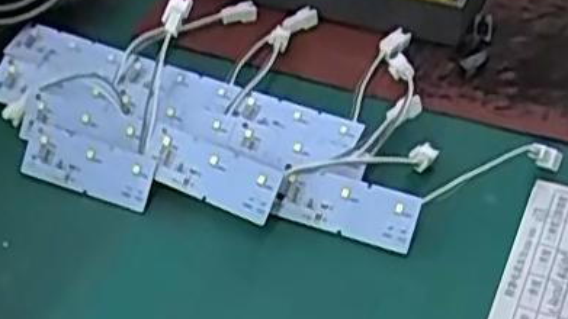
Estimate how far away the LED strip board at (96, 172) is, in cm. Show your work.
Endpoints: (26, 146), (151, 186)
Real size: about 6.1 cm
Size in the image = sqrt((151 - 26)^2 + (186 - 146)^2) = 131 px
Focal length: about 870 px
Distance from the camera = focal length * real size / size in the image = 870 * 6.1 / 131 = 40.5 cm
